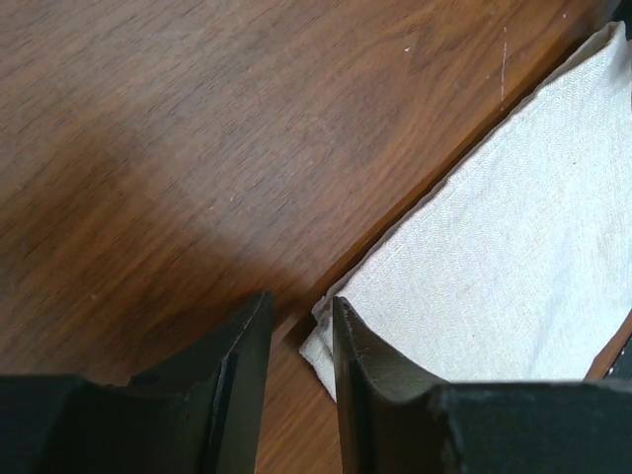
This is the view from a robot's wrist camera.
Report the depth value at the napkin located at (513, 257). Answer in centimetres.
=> Roughly 23.6 centimetres.
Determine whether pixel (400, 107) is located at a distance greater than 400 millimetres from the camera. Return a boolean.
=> False
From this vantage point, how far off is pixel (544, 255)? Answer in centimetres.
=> Somewhere near 25.5 centimetres.
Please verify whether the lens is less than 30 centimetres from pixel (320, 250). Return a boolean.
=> True
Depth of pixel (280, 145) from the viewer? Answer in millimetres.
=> Somewhere near 140 millimetres.
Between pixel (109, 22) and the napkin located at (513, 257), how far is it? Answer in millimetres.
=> Somewhere around 232 millimetres.
